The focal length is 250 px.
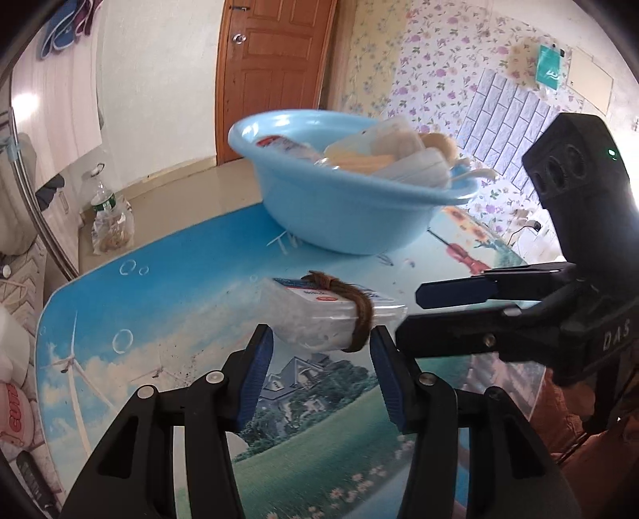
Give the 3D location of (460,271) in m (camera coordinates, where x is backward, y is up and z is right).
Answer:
(-0.241, -0.005, 0.154)

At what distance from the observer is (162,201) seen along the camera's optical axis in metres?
1.13

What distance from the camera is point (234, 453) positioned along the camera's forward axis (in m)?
0.10

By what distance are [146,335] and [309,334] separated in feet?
0.43

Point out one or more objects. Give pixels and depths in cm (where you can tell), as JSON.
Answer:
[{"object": "light blue basin", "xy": [344, 216], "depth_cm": 17.7}, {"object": "picture-printed table", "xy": [168, 304], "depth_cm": 16.6}, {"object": "clear plastic box", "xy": [320, 319]}, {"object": "bag", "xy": [108, 224]}]

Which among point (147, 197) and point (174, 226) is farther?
point (147, 197)

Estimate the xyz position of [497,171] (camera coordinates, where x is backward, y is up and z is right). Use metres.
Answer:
(-1.116, 0.576, 1.061)

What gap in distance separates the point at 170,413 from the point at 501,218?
5.578ft

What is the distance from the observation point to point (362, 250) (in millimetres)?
214

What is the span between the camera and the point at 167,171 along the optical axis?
3.995 feet

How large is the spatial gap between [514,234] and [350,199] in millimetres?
1603

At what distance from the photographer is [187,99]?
1006 millimetres

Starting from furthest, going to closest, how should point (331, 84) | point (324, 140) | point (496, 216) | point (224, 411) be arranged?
point (331, 84), point (496, 216), point (324, 140), point (224, 411)

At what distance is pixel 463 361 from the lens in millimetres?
163

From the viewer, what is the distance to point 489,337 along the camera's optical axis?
7.2cm

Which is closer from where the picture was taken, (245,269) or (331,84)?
(245,269)

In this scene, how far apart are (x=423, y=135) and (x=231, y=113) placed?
1544mm

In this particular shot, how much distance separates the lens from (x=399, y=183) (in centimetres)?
13.7
